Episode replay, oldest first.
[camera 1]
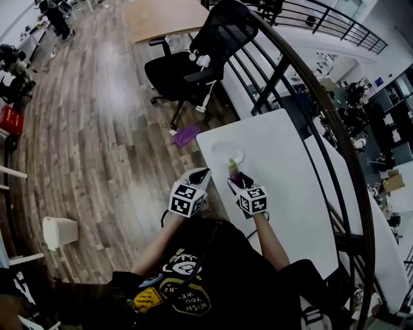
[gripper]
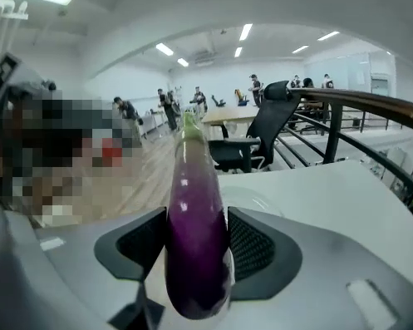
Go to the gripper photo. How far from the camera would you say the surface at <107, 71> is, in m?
2.27m
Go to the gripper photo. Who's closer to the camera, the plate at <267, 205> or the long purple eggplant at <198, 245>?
the long purple eggplant
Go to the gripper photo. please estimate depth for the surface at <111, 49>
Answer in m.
1.42m
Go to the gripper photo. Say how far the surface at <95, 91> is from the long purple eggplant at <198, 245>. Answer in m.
3.87m
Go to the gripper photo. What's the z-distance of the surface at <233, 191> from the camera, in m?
0.34m
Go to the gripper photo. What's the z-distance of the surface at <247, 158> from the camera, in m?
0.86m
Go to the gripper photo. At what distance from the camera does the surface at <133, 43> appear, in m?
1.39m
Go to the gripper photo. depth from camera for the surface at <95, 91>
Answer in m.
2.11m
